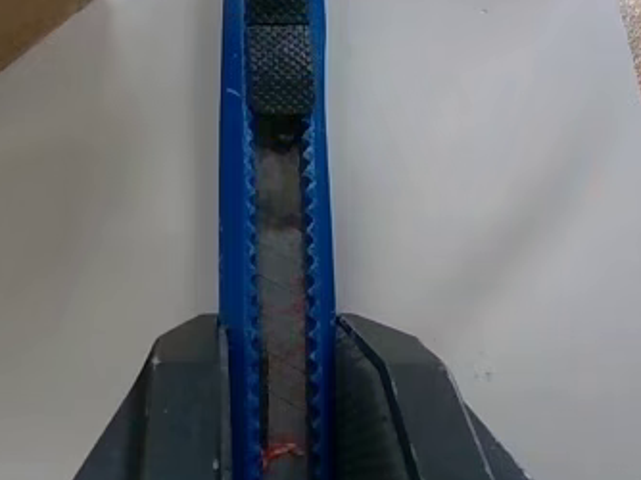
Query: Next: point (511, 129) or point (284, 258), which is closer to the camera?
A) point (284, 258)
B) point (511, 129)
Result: A
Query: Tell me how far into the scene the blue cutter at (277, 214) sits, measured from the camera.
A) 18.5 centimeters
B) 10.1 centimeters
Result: B
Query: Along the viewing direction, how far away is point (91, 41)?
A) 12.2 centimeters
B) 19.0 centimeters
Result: A
